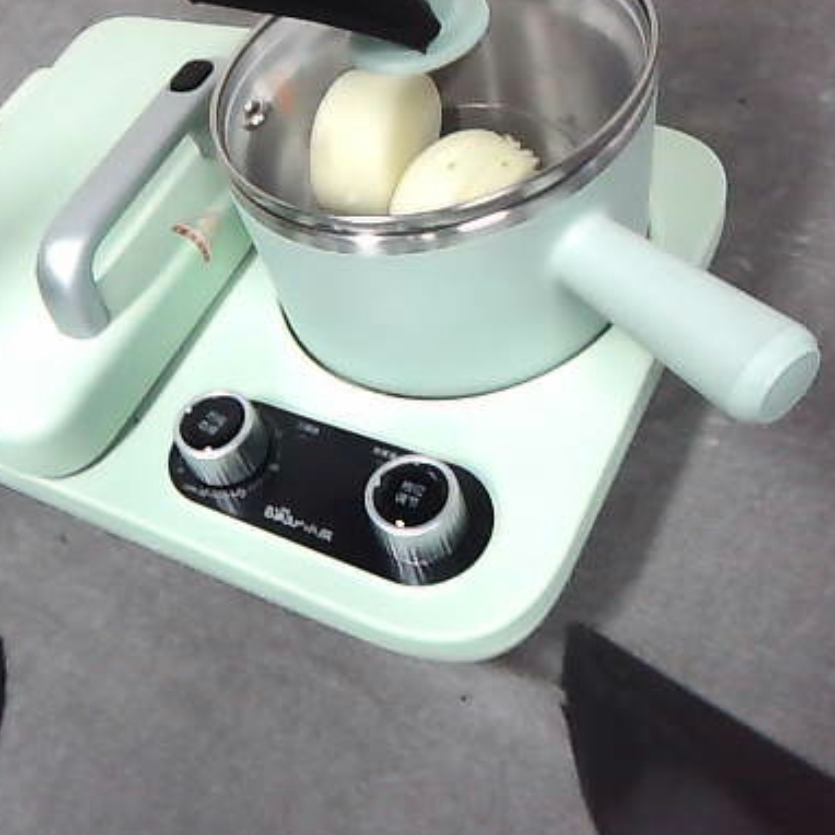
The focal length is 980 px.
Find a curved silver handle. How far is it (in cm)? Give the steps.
Position in the image: (68, 285)
Opposite edges: (52, 318), (207, 62)
Size in pixels = sqrt((207 - 52)^2 + (318 - 62)^2) = 299 px
Actual size: about 12.9 cm
Distance from the camera = focal length * actual size / size in pixels = 980 * 12.9 / 299 = 42.3 cm
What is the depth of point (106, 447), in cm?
40.4
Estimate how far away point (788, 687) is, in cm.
33.8
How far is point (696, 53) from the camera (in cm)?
52.9
